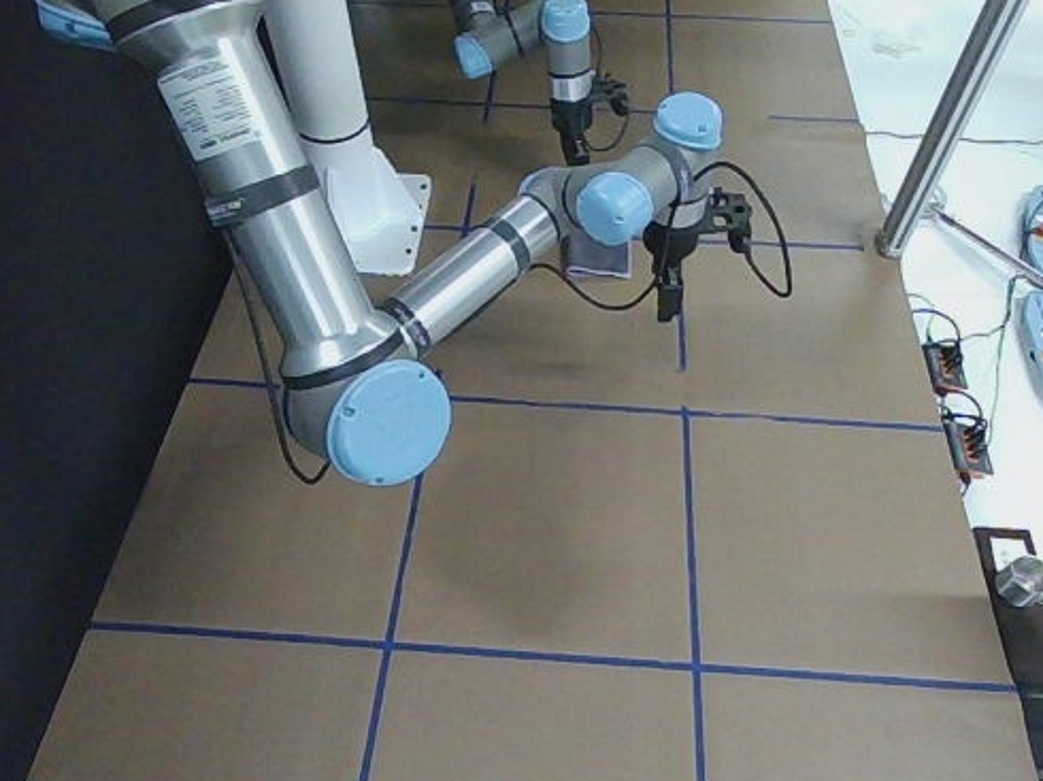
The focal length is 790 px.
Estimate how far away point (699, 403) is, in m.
1.25
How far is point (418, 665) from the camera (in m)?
1.01
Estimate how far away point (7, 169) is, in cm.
91.7
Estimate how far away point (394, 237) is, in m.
1.45
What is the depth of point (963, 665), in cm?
100.8
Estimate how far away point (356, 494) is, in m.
1.15
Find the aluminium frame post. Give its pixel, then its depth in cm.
(978, 67), 113.0 cm
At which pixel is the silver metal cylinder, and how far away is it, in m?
(1024, 582), 1.085 m
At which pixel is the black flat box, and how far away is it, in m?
(1031, 639), 1.065 m
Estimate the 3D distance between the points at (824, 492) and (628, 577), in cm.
32.8
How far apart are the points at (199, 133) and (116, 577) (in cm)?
71.3
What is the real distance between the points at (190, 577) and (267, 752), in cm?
27.1
